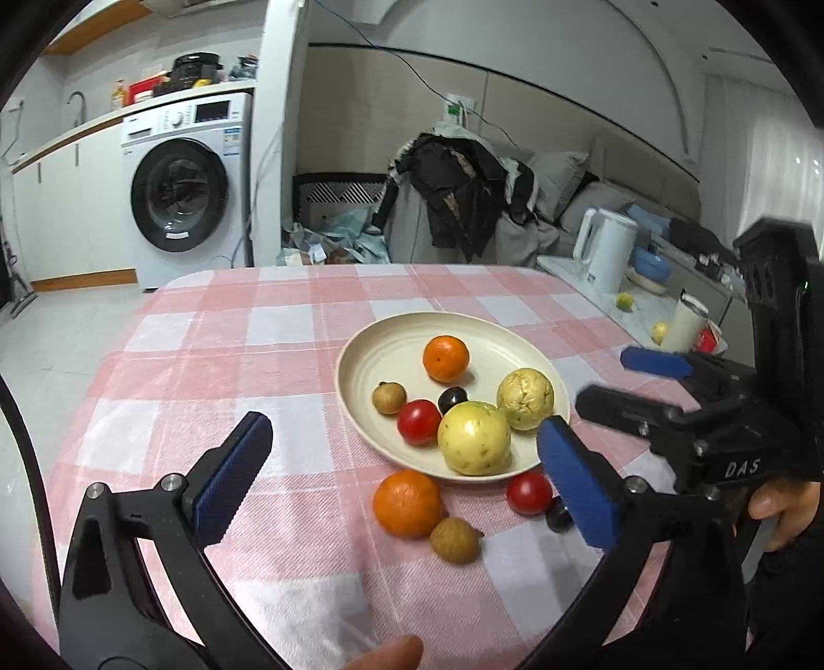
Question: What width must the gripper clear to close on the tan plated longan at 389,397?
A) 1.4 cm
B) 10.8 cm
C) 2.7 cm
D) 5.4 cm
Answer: C

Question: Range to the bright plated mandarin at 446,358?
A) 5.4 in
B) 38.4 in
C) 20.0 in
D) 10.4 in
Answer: D

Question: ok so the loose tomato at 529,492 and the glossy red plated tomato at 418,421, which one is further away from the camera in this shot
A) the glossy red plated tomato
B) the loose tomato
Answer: A

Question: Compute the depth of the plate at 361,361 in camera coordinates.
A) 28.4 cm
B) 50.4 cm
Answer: A

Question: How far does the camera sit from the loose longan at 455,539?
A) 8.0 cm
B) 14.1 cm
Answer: B

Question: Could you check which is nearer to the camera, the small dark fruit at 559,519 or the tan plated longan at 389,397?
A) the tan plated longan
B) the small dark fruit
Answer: B

